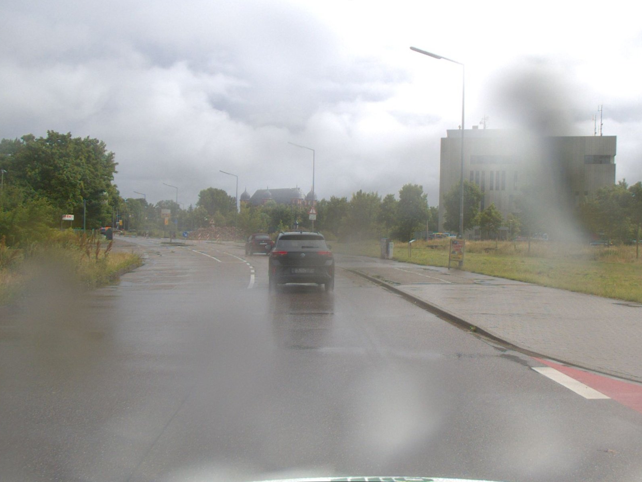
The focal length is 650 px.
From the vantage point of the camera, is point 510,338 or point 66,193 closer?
point 510,338

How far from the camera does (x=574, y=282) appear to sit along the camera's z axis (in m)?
19.7

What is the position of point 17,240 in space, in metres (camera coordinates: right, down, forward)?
(-9.67, 0.00, 21.13)

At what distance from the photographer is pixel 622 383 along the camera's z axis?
673 cm

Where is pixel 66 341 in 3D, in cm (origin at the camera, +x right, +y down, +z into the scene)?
(-639, 239, 1654)

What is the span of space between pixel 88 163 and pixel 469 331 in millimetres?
67839

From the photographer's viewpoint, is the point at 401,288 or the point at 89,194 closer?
the point at 401,288

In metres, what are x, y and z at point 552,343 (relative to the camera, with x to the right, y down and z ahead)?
(3.27, 1.37, 9.01)

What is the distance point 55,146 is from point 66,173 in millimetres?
4050

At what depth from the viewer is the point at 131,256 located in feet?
102

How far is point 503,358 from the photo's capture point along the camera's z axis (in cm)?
804

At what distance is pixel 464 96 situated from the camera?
89.4 feet

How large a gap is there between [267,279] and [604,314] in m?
8.15

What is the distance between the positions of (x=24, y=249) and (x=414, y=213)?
178 ft

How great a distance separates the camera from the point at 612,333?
9604 millimetres

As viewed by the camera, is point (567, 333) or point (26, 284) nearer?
point (567, 333)

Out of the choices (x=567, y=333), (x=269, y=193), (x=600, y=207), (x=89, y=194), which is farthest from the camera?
(x=89, y=194)

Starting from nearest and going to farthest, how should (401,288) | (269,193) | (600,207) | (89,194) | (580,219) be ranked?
1. (401,288)
2. (269,193)
3. (600,207)
4. (89,194)
5. (580,219)

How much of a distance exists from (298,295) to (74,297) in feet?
20.0

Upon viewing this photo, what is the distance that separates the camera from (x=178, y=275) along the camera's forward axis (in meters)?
24.7

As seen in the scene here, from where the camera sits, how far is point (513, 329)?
395 inches

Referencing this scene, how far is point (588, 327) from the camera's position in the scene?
33.4 feet

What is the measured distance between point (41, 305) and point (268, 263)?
5.22 m
